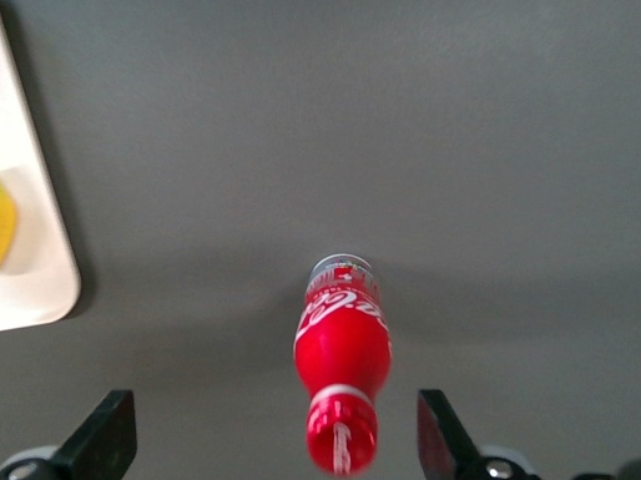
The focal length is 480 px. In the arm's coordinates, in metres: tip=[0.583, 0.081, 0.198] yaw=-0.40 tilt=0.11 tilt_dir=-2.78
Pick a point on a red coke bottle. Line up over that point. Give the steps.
Red coke bottle: pixel (341, 350)
Where the gripper would land: (310, 251)
Offset right in the image ≈ 0.022 m
Offset up in the image ≈ -0.009 m
Image right, in the arm's axes = (cos(yaw), sin(yaw)) = (cos(-0.40), sin(-0.40)) = (0.921, -0.389)
Image up, in the arm's axes = (-sin(yaw), cos(yaw)) = (0.389, 0.921)
Move = offset right · image right + offset up · image up = 0.022 · (0.921, -0.389) + (-0.009) · (0.389, 0.921) = (0.017, -0.017) m
Goal = tip + move = (0.583, 0.081) + (0.017, -0.017) = (0.600, 0.064) m
Distance to move = √(0.017² + (-0.017)²) = 0.024 m
Lined up before moving (within 0.02 m)? 0.024 ≥ 0.02, so no
